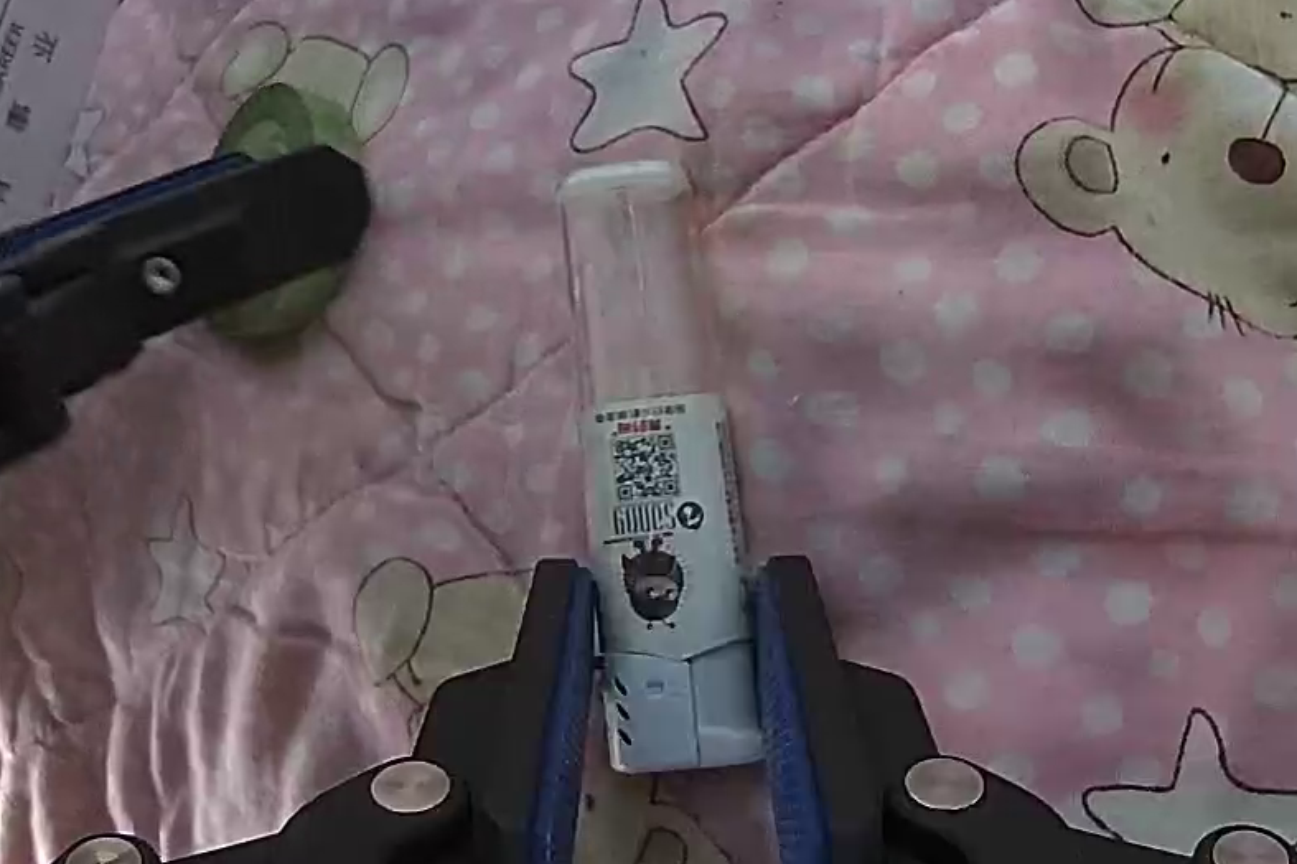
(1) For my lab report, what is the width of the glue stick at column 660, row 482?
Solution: 19 millimeters
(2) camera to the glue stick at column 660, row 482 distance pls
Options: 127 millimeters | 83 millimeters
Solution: 127 millimeters
